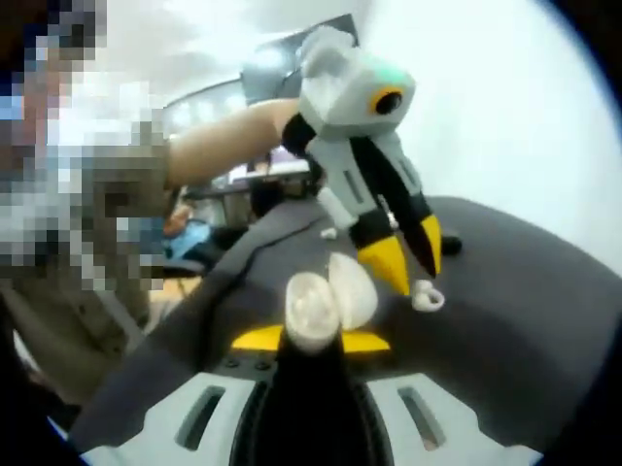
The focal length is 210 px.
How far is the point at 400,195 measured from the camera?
152 millimetres

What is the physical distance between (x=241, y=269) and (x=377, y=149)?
0.19m

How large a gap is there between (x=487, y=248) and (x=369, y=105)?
27.0 centimetres

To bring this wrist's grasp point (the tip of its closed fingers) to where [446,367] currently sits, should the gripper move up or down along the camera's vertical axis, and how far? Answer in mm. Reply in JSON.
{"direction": "down", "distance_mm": 22}

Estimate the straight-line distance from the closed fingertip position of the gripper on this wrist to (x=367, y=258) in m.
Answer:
0.05

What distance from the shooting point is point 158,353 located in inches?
3.86

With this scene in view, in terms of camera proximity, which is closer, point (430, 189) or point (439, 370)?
point (439, 370)

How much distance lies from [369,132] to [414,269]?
14.5 centimetres

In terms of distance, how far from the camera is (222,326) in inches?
5.33

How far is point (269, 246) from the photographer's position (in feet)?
0.98

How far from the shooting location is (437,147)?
30.82 inches

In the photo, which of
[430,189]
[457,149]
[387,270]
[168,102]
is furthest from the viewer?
[168,102]

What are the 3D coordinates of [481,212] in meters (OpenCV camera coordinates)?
(0.478, -0.066, 0.434)

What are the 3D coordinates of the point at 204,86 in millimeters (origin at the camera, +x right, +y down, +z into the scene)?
(-1526, -2106, 2047)

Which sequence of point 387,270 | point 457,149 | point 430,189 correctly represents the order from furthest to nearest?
point 430,189 → point 457,149 → point 387,270

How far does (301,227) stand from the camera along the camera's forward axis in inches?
15.02

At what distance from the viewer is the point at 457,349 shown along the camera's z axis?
92 millimetres

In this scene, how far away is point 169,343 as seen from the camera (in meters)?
0.11

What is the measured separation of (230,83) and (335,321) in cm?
309.3

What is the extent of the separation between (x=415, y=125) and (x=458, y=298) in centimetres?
116.2

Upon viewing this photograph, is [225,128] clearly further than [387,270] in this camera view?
Yes

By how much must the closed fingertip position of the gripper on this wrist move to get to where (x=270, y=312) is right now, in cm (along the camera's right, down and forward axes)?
(-4.5, 0.6, 2.6)

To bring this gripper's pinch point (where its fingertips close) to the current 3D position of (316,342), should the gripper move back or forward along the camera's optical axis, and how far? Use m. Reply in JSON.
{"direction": "back", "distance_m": 0.037}

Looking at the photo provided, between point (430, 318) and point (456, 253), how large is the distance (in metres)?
0.14

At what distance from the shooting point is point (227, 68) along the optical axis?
1.95 m

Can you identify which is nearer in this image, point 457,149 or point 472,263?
point 472,263

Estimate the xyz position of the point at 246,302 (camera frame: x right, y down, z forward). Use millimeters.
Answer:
(-58, 59, 167)
